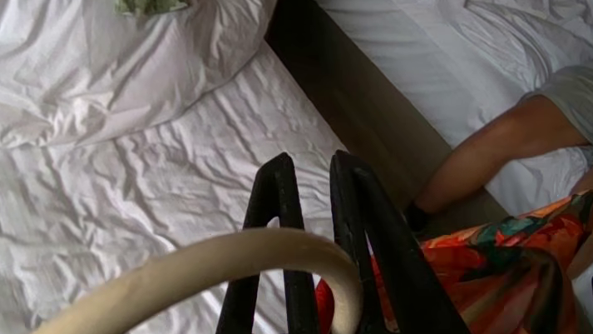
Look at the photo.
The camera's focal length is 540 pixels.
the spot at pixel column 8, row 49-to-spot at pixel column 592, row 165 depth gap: 519 mm
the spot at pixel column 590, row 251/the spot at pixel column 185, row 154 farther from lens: the spot at pixel column 590, row 251
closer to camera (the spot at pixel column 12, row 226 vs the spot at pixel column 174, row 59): the spot at pixel column 12, row 226
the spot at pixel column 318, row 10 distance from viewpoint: 2130 mm
